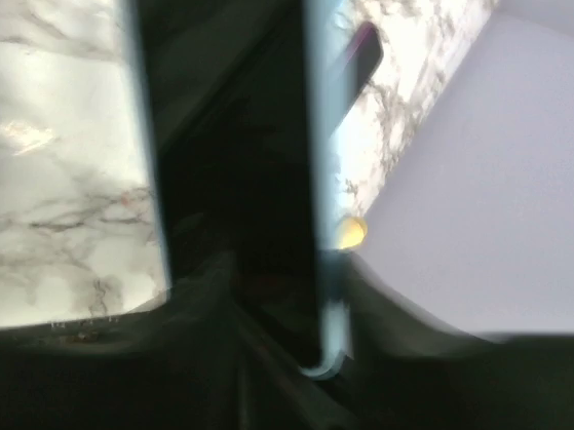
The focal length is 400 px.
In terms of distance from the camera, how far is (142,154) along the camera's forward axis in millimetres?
243

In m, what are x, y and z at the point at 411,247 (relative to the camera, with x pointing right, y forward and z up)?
(0.262, 0.837, -0.069)

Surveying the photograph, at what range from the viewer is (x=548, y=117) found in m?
0.775

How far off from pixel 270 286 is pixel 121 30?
0.145 meters

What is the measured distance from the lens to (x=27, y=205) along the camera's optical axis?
0.200m

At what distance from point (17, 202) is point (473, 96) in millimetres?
858

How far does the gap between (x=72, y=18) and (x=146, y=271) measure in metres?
0.190

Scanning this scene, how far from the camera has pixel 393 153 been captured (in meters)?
0.754

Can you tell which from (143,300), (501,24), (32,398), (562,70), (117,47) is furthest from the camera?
(501,24)

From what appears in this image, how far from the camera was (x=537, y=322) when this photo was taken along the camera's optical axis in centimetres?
74.0

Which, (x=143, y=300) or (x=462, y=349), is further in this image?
(x=143, y=300)

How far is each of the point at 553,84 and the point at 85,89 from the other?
88.9 centimetres

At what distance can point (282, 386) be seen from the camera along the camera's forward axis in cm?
10.6

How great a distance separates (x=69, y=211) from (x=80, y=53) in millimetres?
86

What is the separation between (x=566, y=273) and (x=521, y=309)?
0.351ft

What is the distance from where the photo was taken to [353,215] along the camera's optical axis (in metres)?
0.743

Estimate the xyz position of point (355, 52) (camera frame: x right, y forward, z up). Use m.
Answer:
(0.066, 0.377, 0.155)

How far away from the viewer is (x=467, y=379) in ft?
0.227

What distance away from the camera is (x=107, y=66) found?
0.636 ft

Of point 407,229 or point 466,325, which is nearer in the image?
point 466,325

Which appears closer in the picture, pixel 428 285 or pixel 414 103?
pixel 428 285

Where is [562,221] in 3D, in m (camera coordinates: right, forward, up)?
(0.531, 0.746, -0.012)

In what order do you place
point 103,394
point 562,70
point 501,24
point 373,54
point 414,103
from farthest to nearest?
point 501,24, point 562,70, point 414,103, point 373,54, point 103,394
